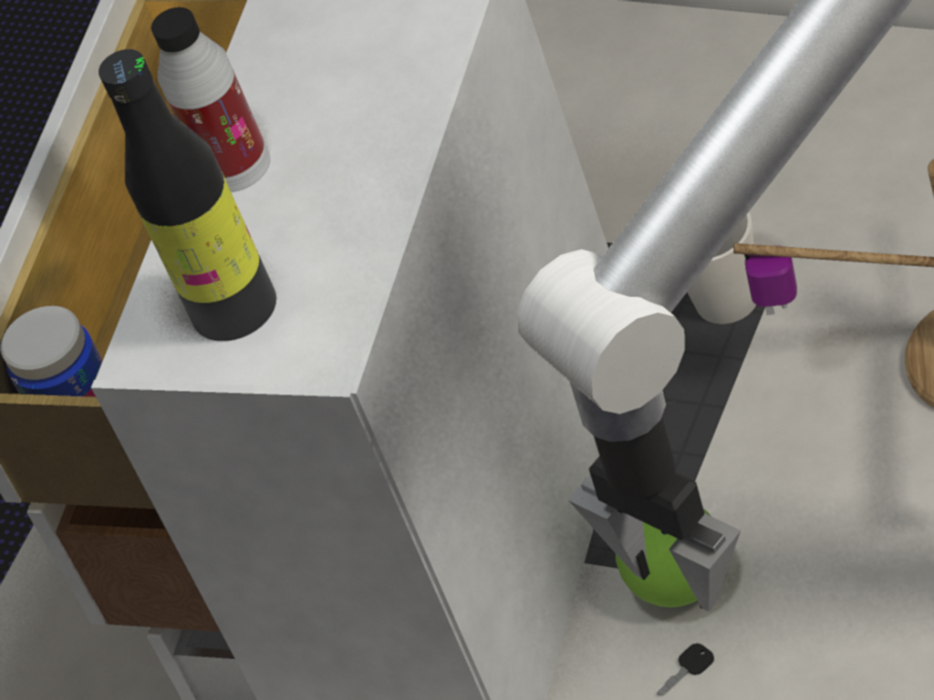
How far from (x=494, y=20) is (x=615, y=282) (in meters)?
0.53

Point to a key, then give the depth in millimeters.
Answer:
(690,664), 2498 millimeters

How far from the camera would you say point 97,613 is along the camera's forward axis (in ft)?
8.05

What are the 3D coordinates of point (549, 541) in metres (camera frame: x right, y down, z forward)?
(0.063, 0.146, 2.511)

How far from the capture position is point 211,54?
2221mm

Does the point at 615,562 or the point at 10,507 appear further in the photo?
the point at 10,507

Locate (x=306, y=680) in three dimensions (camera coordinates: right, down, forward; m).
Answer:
(-0.119, 0.243, 2.435)

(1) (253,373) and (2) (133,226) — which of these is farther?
(2) (133,226)

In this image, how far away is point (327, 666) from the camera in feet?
7.91

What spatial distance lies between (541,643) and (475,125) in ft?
1.37

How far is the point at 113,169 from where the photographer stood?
246.4cm

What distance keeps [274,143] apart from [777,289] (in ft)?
1.46

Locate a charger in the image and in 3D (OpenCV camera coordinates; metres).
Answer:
(771, 281), at (0.233, -0.053, 2.531)

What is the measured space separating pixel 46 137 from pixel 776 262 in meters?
0.56

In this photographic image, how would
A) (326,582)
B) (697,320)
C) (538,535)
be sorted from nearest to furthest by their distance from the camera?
(326,582)
(538,535)
(697,320)

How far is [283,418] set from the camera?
2178 mm

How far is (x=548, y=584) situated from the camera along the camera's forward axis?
8.243ft

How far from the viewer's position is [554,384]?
2.51 m

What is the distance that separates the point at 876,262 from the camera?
253.3cm
